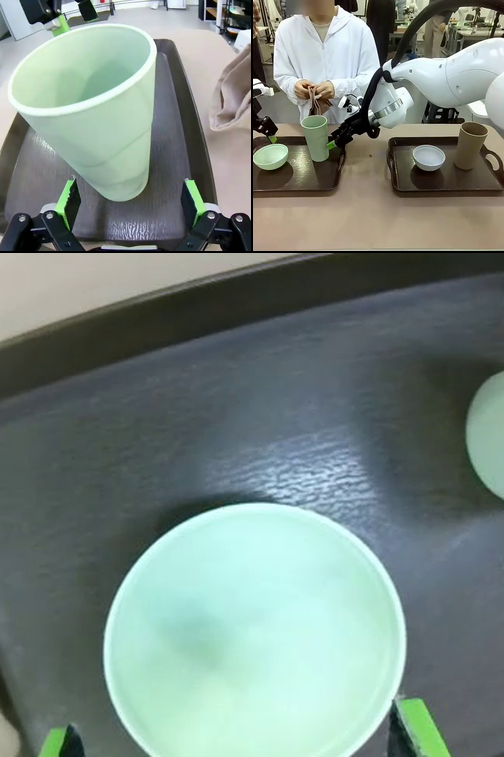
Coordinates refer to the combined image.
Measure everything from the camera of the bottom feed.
**Question:** Is the mint bowl seen at (254, 644) nearer the camera than the spot at pixel (436, 678) is?
[1] No [2] Yes
**Answer:** 2

**Question:** What's the range from the camera to the spot at pixel (257, 538)?
[1] 23.7cm [2] 45.9cm [3] 89.1cm
**Answer:** 1

**Question:** How far apart are the mint bowl seen at (254, 644) and the spot at pixel (436, 678) in real space, point to point?
[1] 12.1cm [2] 36.9cm [3] 21.2cm
**Answer:** 1

**Question:** Let me check the distance from the spot at pixel (257, 538) to the spot at pixel (207, 571).
[1] 9.8cm [2] 4.9cm [3] 2.5cm
**Answer:** 3

**Question:** What distance is the spot at pixel (391, 661) from the camera at?
[1] 40.9cm [2] 12.6cm [3] 22.7cm [4] 7.0cm
**Answer:** 3

**Question:** Quick one: depth of the spot at pixel (321, 320)?
[1] 55.4cm [2] 38.2cm [3] 26.3cm [4] 18.2cm
**Answer:** 3

**Question:** Camera-to-spot at pixel (243, 605) range?
[1] 24.0cm [2] 47.5cm
**Answer:** 1

**Question:** Tell me how far into the scene the spot at pixel (17, 418) sits, measured from the camera.
[1] 75.1cm [2] 23.6cm [3] 51.0cm [4] 34.7cm
**Answer:** 2

